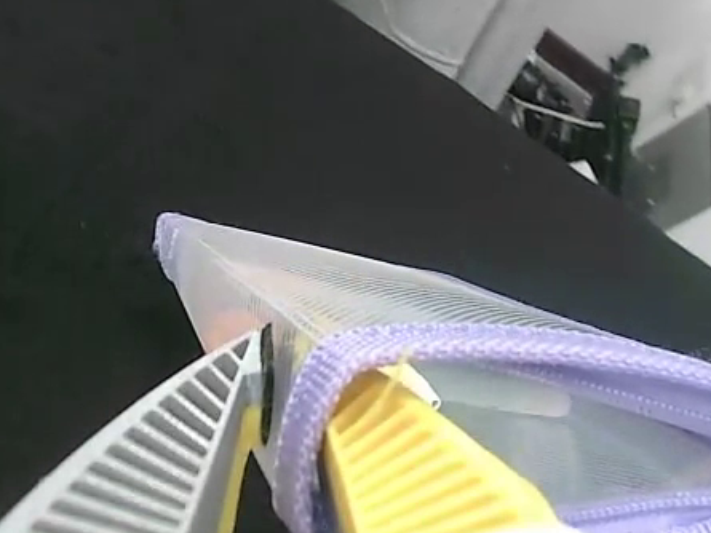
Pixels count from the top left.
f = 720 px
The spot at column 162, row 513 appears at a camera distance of 8.7 centimetres.
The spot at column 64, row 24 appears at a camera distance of 35.5 centimetres.
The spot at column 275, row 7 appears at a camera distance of 42.8 centimetres.
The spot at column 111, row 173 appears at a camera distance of 33.4 centimetres.
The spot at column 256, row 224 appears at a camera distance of 36.0 centimetres.
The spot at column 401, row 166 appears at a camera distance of 42.4 centimetres.
